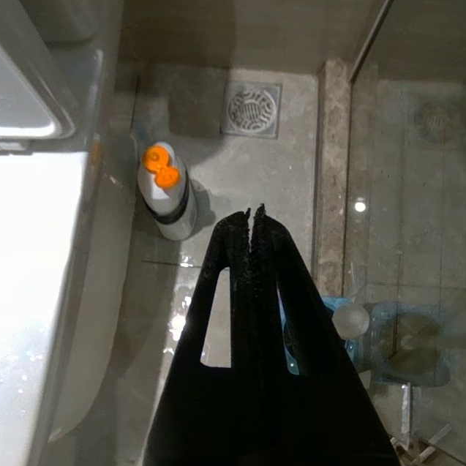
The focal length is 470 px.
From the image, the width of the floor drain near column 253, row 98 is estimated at 9.5 cm.
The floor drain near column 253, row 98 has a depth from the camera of 82.6 cm.
